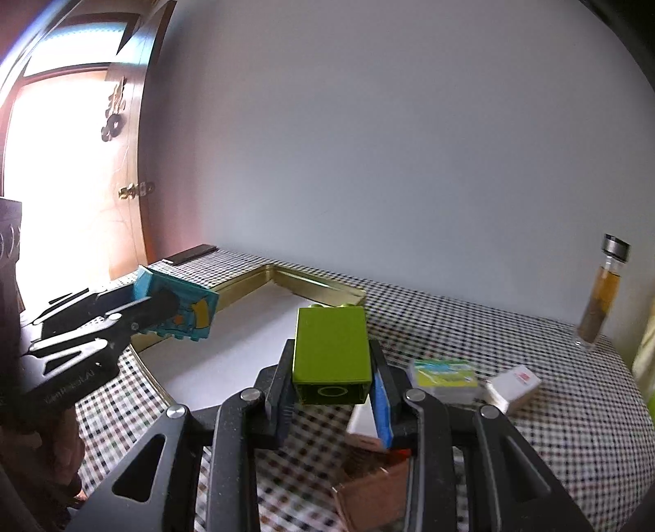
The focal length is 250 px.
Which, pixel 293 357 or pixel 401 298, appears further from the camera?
pixel 401 298

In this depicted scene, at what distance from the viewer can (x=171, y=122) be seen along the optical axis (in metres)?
0.687

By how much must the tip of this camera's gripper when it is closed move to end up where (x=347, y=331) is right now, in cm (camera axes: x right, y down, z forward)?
(0.6, -1.5, -2.4)

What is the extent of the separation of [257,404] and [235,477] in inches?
1.21

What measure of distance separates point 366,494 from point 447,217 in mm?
452

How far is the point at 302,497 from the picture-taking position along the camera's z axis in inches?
5.54

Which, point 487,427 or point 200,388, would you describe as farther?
point 200,388

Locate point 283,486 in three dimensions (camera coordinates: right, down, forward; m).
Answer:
(-0.038, 0.162, 0.148)

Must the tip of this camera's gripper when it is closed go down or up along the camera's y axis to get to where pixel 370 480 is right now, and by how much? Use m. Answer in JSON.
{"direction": "down", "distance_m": 0.100}

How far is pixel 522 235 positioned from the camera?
0.372m

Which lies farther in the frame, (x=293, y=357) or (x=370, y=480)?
(x=370, y=480)

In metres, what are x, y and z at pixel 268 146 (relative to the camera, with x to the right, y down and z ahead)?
(-0.155, -0.337, 0.551)

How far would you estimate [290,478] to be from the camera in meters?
0.156

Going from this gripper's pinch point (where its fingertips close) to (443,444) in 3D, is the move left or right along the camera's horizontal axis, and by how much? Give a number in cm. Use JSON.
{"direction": "right", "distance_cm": 2.9}

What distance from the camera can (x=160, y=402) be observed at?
204 millimetres

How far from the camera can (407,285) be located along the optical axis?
51.2 centimetres

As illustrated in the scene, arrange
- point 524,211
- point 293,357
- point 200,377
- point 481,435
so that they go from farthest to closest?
point 524,211 → point 200,377 → point 293,357 → point 481,435

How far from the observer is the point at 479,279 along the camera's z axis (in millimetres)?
437

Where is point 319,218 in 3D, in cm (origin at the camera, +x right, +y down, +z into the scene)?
(-2.5, -14.3, 55.6)

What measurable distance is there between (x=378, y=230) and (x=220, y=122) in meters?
0.571

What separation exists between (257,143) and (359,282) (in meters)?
0.439

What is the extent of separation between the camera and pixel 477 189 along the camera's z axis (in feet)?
1.271

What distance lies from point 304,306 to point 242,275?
11.6 centimetres

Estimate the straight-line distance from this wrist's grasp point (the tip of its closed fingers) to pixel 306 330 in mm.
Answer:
30

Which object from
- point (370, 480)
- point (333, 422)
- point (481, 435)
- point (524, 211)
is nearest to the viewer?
point (481, 435)

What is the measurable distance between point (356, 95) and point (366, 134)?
9.5 cm

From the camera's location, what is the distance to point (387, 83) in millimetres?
380
